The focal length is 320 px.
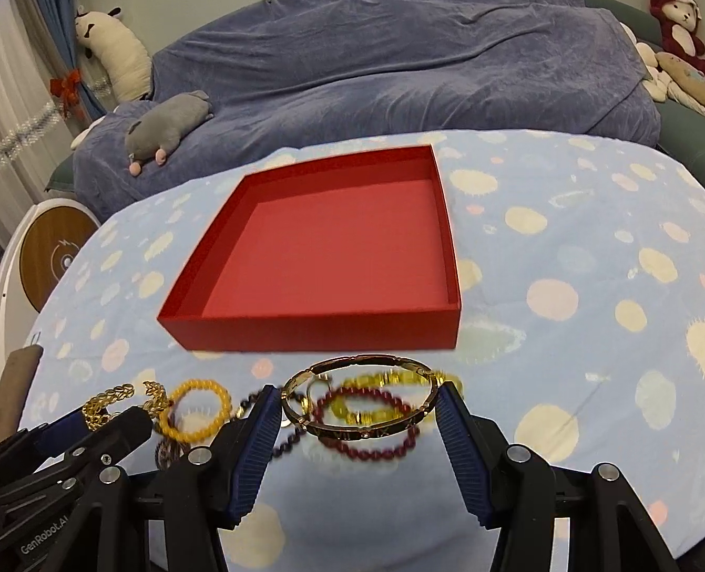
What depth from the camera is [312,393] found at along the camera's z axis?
0.736 feet

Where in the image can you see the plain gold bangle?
[361, 397]

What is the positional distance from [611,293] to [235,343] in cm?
32.7

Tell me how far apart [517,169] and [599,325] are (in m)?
0.251

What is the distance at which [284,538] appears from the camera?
0.510 feet

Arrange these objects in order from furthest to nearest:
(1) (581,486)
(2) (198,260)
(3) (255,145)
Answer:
(3) (255,145) > (2) (198,260) > (1) (581,486)

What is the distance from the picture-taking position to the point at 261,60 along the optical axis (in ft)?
3.637

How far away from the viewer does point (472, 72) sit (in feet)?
3.065

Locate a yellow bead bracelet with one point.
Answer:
(194, 410)

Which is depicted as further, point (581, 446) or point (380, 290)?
point (380, 290)

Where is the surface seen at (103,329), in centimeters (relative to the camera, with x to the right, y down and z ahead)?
(-33.5, 5.0, 34.1)

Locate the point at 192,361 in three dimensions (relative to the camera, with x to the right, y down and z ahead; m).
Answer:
(-0.148, 0.067, 0.269)

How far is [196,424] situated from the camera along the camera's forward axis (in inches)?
8.84

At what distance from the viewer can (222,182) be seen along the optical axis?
53.7 cm

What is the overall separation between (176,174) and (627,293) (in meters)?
1.212

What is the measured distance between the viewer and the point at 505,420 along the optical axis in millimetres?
180

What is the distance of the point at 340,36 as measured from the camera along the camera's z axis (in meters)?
1.018

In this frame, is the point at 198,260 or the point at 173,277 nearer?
the point at 198,260

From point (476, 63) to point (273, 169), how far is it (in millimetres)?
1059
